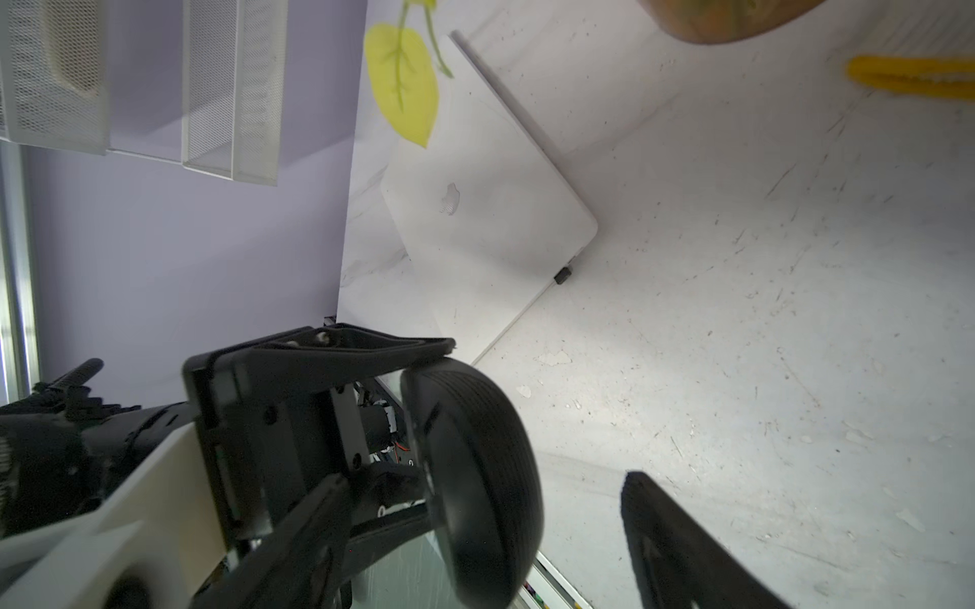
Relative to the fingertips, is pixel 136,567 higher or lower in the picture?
Pixel 136,567 is lower in the picture.
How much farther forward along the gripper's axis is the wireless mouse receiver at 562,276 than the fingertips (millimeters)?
Roughly 204 millimeters ahead of the tips.
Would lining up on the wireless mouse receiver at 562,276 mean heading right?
yes
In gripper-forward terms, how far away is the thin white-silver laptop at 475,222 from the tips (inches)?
Roughly 11.6 inches ahead of the tips.
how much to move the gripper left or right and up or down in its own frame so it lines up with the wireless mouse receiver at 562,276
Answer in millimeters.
It's 66 millimeters right and 26 millimeters down.
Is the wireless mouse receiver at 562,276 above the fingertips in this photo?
Yes.
